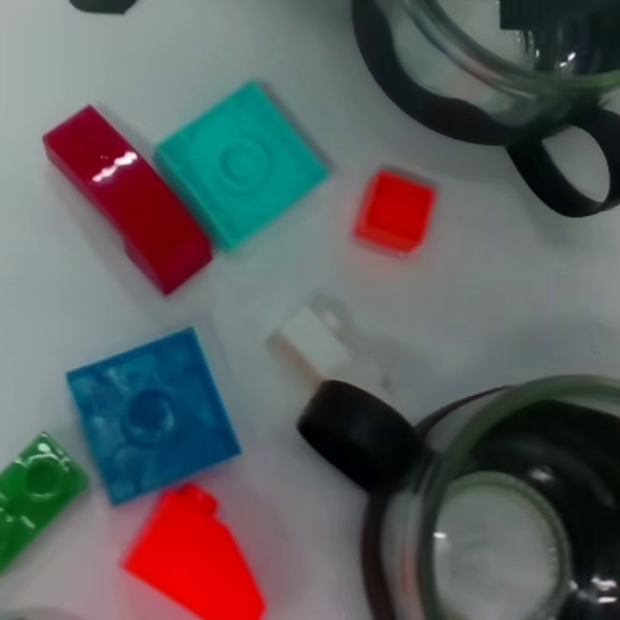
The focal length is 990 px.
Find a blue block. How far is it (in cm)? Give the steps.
Pixel: (154, 422)
Opposite edges: (88, 440), (216, 390)
Span in pixels = √((216 - 88)² + (440 - 390)²) = 137 px
Actual span ≈ 3.1 cm
Depth = focal length · actual span / span in pixels = 990 · 3.1 / 137 = 22.4 cm
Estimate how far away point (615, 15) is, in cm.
25.2
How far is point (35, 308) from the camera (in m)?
0.238
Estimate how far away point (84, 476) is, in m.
0.223
